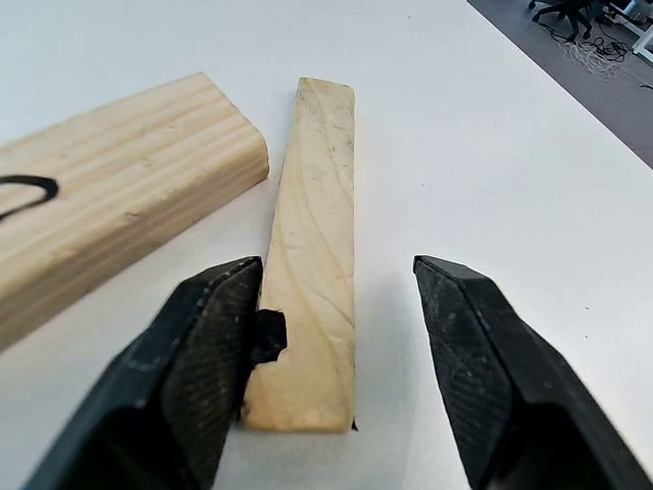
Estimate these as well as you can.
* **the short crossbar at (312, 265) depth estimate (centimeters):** 9.9
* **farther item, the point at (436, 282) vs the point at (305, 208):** point at (305, 208)
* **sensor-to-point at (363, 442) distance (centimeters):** 8.9
